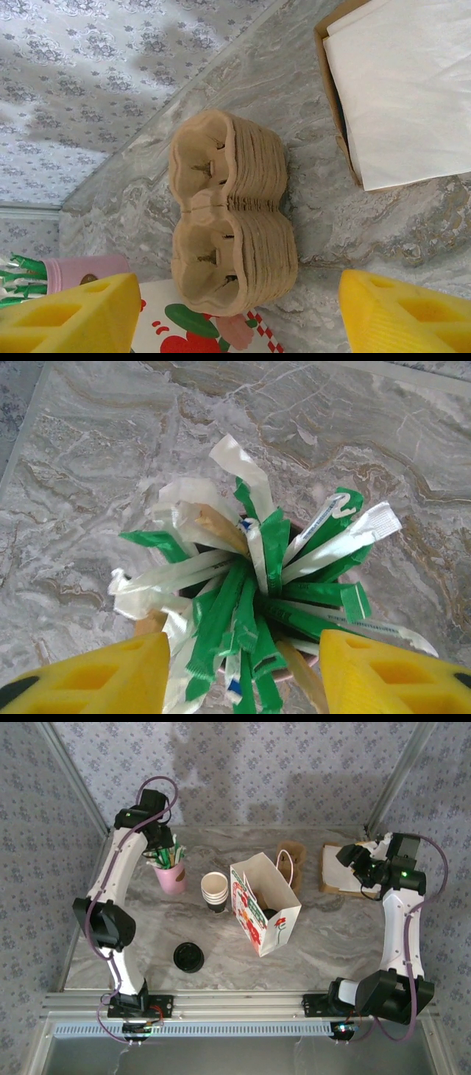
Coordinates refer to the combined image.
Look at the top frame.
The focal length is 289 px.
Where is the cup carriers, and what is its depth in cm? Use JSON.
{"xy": [232, 213], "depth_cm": 28.1}
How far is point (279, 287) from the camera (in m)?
0.304
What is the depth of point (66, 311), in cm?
7.1
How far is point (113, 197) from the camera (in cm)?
70.5
